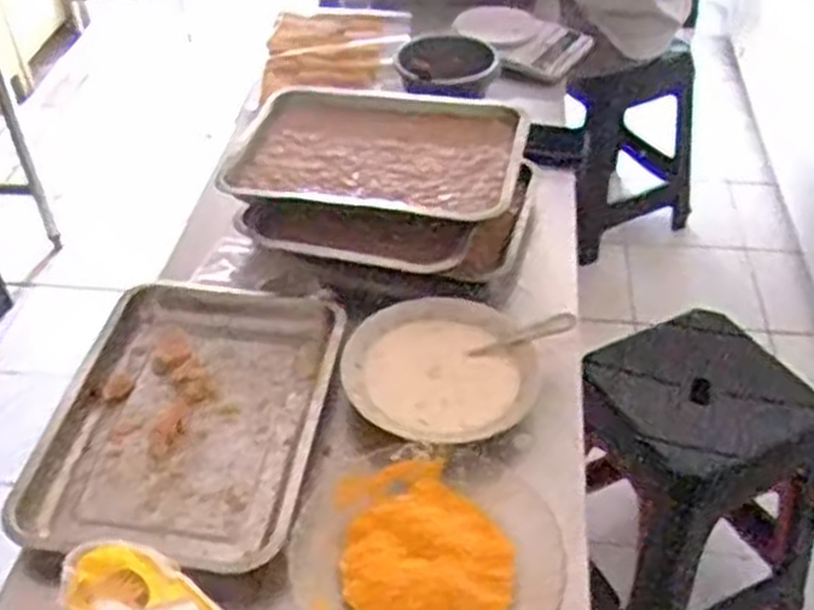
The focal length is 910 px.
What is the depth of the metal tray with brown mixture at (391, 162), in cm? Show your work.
Edge pixels: (235, 142), (519, 172)
Actual size ~ 34.5 cm
Size in the image = sqrt((519 - 235)**2 + (172 - 142)**2) = 286 px
Depth = focal length * actual size / size in the image = 910 * 34.5 / 286 = 109.8 cm
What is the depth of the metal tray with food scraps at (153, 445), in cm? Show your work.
Edge pixels: (260, 291), (183, 567)
Actual size ~ 28.4 cm
Size in the image = sqrt((260 - 183)**2 + (567 - 291)**2) = 287 px
Depth = focal length * actual size / size in the image = 910 * 28.4 / 287 = 90.0 cm
